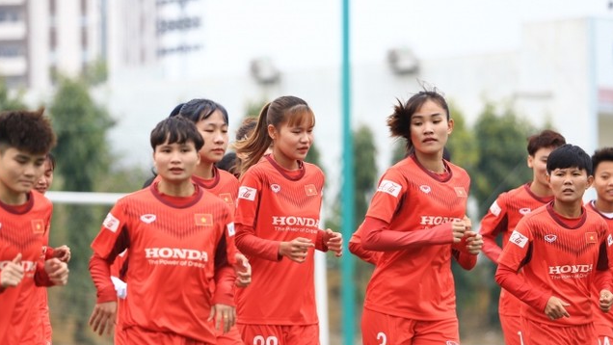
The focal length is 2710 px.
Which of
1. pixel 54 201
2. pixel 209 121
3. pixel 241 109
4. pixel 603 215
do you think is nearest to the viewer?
pixel 209 121

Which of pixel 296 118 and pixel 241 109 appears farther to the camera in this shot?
pixel 241 109

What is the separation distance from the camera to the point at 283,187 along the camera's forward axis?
53.4 ft

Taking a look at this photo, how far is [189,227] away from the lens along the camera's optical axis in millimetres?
13778

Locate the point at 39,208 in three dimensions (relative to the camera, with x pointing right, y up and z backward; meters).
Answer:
(-1.35, -0.18, -13.66)

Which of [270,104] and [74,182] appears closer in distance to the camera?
[270,104]

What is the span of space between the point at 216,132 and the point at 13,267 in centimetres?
339

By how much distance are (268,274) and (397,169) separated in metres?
1.00

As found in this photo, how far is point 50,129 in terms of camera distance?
43.9ft

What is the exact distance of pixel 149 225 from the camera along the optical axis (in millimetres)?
13731

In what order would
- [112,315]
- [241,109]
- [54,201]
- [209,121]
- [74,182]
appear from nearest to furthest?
[112,315] → [209,121] → [54,201] → [74,182] → [241,109]

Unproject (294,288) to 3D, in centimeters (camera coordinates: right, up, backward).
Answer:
(-7, -69, -1619)

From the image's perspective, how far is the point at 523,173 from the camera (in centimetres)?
5342

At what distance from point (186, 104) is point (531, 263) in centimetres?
239

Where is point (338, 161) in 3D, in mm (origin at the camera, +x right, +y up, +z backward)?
(677, 232, -56691)

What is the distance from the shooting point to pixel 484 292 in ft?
165

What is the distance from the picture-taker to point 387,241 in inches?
621

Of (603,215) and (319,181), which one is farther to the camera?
(603,215)

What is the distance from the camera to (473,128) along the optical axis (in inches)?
2195

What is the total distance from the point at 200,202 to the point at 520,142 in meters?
41.1

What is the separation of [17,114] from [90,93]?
4663 cm

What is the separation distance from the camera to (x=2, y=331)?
1355 centimetres

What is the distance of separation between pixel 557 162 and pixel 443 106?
78 cm
